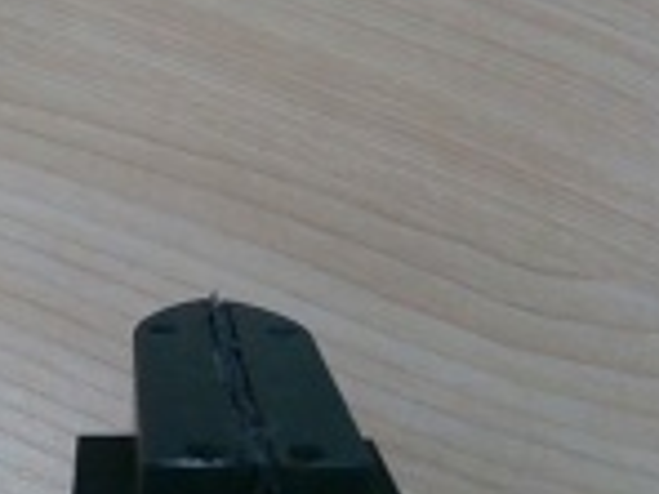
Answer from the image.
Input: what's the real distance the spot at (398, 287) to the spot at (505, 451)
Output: Straight line: 3.6 centimeters.
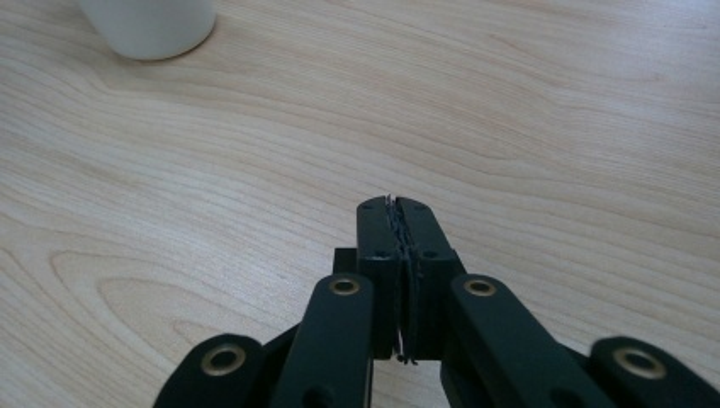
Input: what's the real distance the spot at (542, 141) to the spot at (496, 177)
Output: Straight line: 3.4 centimeters.
